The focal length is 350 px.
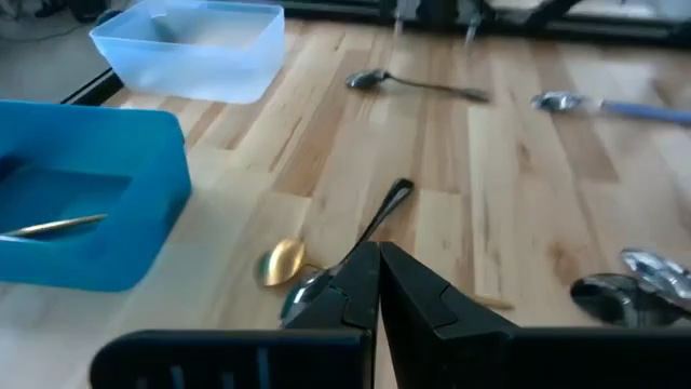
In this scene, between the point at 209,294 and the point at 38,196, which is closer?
the point at 209,294

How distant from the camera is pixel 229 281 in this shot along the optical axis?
0.246m

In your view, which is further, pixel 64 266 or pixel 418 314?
pixel 64 266

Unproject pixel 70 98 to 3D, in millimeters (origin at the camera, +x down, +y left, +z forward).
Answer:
(-106, 298, 373)

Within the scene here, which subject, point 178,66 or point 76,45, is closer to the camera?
point 178,66

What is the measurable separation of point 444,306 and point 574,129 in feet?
1.267

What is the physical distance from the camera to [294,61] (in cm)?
47.0

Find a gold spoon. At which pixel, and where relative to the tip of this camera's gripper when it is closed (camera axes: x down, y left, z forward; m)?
(54, 226), offset (0.004, 0.243, 0.165)

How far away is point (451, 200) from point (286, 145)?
167 mm

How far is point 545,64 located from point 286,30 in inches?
14.84

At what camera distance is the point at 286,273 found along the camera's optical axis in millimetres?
245

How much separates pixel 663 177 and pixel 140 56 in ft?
1.746

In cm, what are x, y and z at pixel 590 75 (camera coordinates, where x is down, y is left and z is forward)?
(-15.8, -31.3, 44.7)

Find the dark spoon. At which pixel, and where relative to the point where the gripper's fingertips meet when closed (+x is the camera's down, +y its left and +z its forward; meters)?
(380, 212), offset (-0.007, -0.017, 0.177)

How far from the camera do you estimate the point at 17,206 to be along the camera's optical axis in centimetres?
28.9

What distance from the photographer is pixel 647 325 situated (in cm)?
21.6

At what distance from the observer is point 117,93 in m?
0.410

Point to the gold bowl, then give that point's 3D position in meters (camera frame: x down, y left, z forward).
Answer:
[283,260], at (0.045, 0.046, 0.249)

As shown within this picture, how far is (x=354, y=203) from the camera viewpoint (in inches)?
11.65

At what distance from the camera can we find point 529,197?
0.986ft
